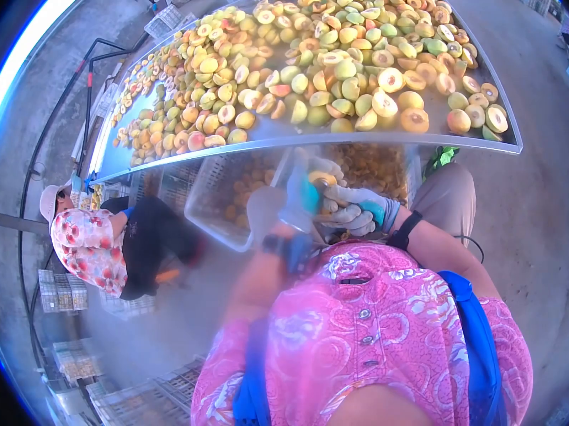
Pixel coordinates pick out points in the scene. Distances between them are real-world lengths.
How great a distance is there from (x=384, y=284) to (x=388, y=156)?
0.56 m

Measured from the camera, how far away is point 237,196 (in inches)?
40.35

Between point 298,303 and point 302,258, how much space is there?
10.9cm

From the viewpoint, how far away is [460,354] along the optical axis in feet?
0.39

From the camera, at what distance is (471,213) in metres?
0.36

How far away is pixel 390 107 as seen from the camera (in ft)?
1.29

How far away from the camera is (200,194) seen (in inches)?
33.61

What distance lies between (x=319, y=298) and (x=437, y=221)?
12.18 inches

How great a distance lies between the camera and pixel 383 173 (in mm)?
668

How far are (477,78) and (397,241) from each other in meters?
0.62

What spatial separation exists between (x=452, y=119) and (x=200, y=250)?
1.23m

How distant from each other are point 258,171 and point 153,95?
817 mm

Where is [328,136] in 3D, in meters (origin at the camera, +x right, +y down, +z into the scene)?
(0.093, -0.168, 0.448)

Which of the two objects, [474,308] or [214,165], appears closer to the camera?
[474,308]

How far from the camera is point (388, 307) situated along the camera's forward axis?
215 millimetres

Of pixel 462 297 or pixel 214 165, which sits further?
pixel 214 165

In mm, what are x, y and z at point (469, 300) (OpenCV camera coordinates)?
(213, 103, 171)

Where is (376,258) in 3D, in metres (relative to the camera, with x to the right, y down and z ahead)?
(0.148, 0.074, 0.326)

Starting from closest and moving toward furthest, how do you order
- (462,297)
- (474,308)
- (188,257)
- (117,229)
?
(474,308), (462,297), (117,229), (188,257)

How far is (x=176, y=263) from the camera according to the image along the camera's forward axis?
1.17m

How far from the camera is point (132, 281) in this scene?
2.908ft

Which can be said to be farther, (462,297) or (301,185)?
(301,185)

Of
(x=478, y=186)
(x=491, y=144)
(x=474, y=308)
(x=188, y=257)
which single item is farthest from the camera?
(x=188, y=257)
